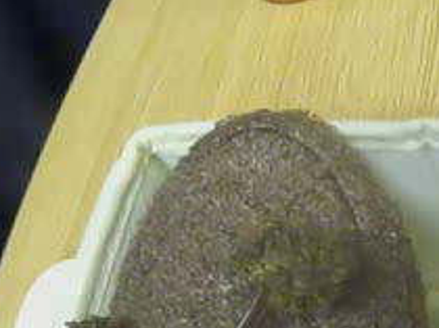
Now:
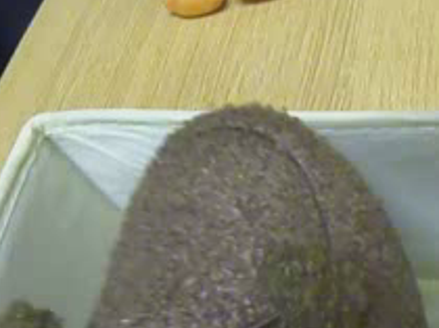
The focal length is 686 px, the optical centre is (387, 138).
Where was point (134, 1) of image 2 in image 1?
out of view
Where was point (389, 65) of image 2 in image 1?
out of view
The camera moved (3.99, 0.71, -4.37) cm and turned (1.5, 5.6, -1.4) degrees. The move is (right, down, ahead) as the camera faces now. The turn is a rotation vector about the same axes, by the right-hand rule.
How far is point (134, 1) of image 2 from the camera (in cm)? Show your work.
Match in image 1: out of view, so can't triangulate
Estimated depth ≈ 54.5 cm
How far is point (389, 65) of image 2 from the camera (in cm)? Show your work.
Match in image 1: out of view, so can't triangulate
Estimated depth ≈ 46.2 cm
